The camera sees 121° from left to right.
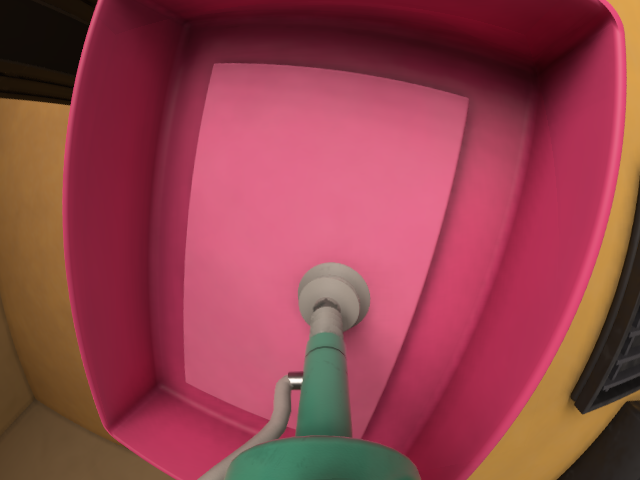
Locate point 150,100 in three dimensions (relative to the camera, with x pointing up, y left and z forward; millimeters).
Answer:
(98, 119, 175)

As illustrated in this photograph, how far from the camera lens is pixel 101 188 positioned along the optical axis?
15.8cm

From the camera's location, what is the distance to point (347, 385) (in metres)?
0.100

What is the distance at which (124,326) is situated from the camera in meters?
0.204

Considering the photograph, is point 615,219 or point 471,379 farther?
point 615,219

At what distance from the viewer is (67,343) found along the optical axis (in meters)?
1.271

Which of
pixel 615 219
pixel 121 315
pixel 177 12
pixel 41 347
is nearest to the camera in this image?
pixel 177 12

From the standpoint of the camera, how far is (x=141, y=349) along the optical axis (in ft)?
0.750

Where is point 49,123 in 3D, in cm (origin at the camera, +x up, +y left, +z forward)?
(55.3, 128.5, 96.0)

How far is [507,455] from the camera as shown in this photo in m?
0.391

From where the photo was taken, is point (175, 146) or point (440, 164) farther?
point (175, 146)

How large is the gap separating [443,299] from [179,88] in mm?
235

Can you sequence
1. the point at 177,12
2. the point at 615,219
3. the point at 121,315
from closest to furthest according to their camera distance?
the point at 177,12, the point at 121,315, the point at 615,219

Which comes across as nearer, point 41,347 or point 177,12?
point 177,12

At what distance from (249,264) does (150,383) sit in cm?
18.6

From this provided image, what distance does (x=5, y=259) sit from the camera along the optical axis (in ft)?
3.761

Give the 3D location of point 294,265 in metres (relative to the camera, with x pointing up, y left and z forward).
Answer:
(-0.015, 0.015, 0.183)

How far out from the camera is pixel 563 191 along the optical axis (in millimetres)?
100

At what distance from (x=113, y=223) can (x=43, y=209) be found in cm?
153.3

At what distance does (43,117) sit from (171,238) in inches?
60.81

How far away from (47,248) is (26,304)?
0.549 metres

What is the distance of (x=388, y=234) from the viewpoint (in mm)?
165

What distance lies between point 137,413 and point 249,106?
28.1 centimetres
